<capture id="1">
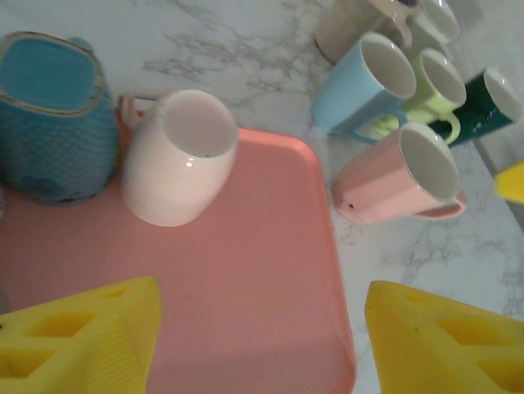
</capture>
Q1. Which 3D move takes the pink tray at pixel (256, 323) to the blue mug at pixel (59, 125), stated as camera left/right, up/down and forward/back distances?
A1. Left by 0.102 m / up by 0.149 m / back by 0.112 m.

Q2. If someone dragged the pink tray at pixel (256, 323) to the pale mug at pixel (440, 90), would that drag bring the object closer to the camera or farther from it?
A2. Farther.

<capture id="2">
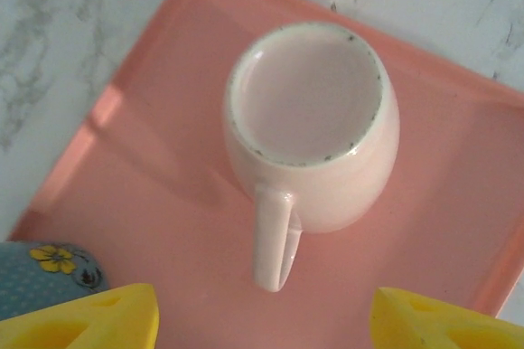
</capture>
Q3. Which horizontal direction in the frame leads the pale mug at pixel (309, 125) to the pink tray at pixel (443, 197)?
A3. Right.

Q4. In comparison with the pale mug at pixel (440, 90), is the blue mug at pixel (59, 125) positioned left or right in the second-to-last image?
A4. Left.

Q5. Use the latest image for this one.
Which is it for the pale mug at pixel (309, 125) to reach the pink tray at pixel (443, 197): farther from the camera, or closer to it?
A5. Farther.

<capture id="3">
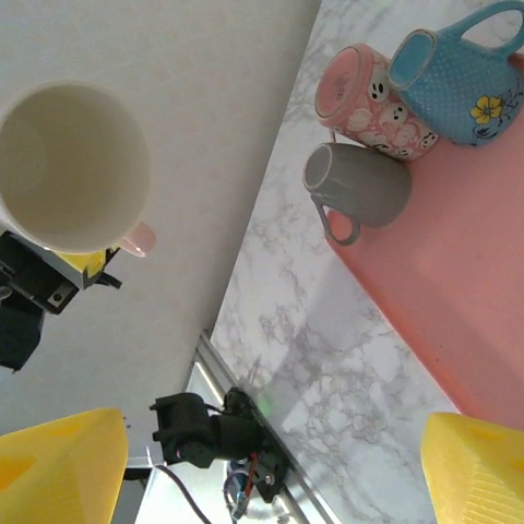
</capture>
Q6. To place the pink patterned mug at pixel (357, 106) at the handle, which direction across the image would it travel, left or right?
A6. Right.

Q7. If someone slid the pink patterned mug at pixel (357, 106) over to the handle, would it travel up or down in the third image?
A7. Up.

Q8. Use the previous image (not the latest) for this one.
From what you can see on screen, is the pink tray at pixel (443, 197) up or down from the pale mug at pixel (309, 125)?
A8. Down.

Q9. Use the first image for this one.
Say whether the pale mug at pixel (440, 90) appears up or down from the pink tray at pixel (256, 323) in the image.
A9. Up.

